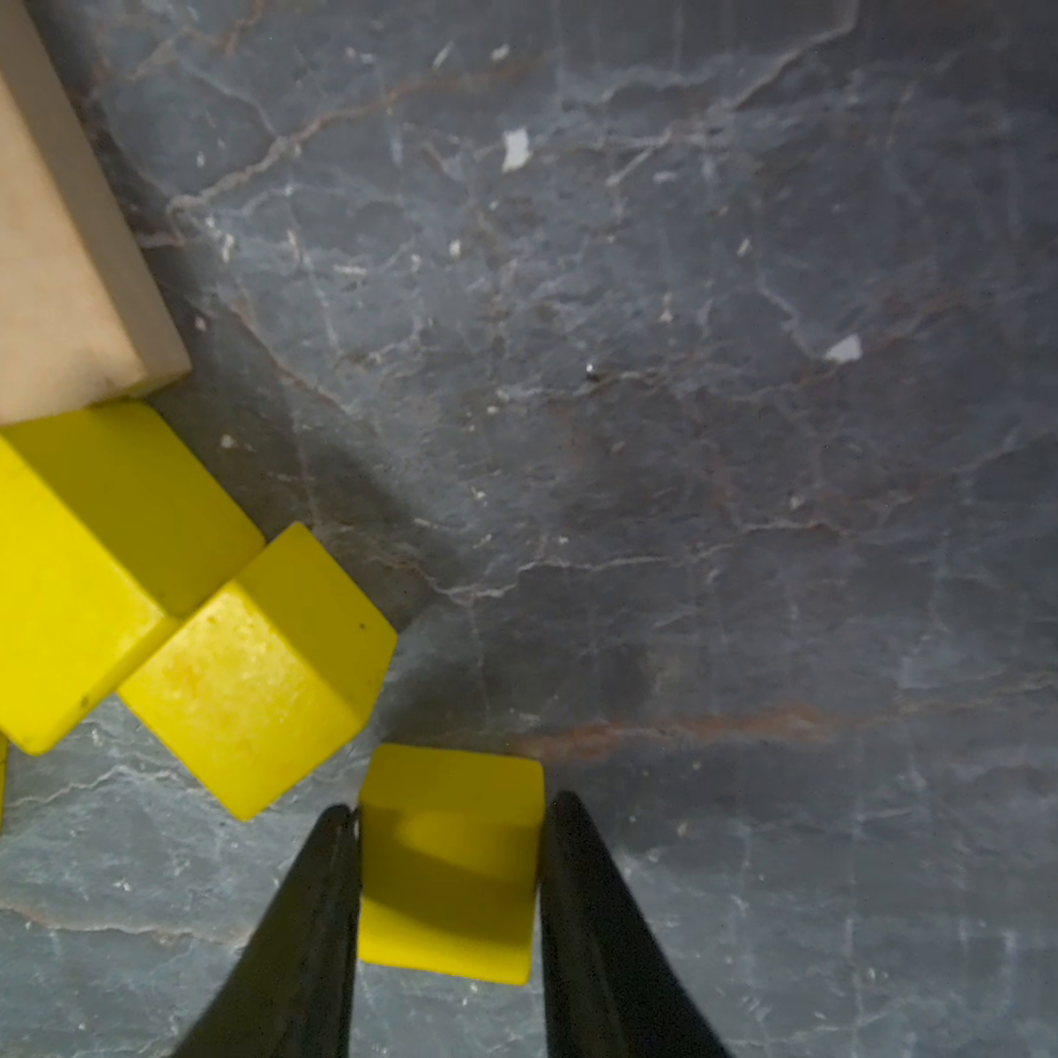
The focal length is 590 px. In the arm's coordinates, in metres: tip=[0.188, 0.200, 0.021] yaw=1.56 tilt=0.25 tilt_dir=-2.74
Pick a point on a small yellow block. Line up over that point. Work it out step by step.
Small yellow block: pixel (449, 862)
Going straight down, the gripper lands at: (446, 850)
Offset right in the picture: about 0.001 m
Offset up in the picture: about 0.000 m
Picture right, in the arm's axes = (cos(yaw), sin(yaw)) = (cos(1.56), sin(1.56)) = (0.011, 1.000)
Picture up, in the arm's axes = (-sin(yaw), cos(yaw)) = (-1.000, 0.011)
Move = offset right * picture right + offset up * picture up = 0.001 * (0.011, 1.000) + 0.000 * (-1.000, 0.011) = (0.000, 0.001) m
Target = tip + move = (0.188, 0.200) + (0.000, 0.001) = (0.188, 0.201) m
Length of the move = sqrt(0.000^2 + 0.001^2) = 0.001 m
Already lined up (within 0.02 m)? 0.001 < 0.02, so yes
